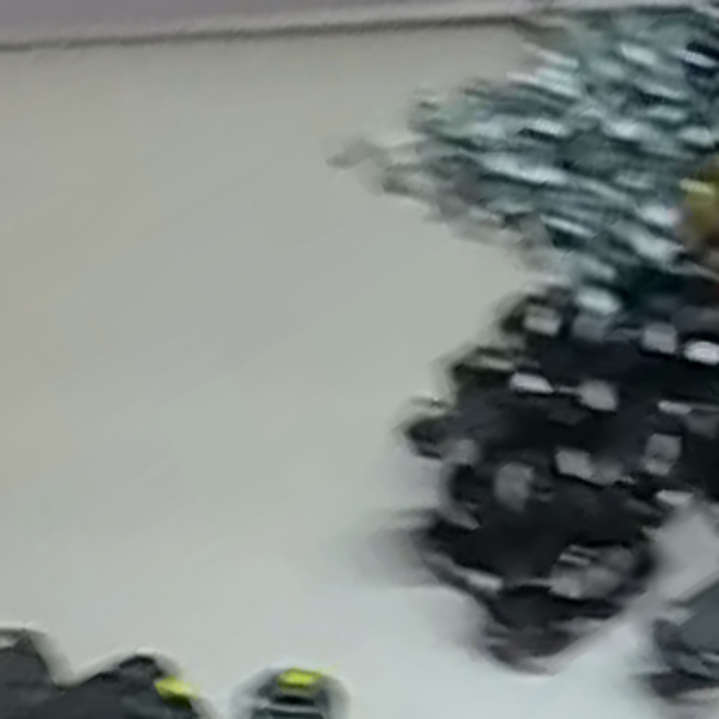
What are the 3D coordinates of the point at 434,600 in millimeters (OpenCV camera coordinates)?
(25, 80, 520)

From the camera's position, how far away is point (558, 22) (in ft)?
2.530

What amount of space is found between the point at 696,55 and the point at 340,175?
0.537ft

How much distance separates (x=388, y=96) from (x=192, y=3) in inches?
12.62

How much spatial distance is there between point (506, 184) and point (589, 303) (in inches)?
5.56

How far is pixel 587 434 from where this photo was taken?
20.19 inches

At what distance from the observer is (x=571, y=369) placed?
1.734ft

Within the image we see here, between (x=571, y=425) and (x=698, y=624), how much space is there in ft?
0.249

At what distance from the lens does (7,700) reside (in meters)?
0.472

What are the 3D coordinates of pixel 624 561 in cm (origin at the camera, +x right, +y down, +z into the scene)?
(8.5, 6.4, 49.9)

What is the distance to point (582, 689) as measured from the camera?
49.9 cm

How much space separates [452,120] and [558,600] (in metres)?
0.267

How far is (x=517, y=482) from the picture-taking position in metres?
0.500

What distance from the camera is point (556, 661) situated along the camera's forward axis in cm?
50.3

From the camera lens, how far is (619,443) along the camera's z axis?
516mm

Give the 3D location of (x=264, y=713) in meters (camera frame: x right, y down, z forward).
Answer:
(-0.029, 0.108, 0.472)

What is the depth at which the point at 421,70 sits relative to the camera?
739 mm
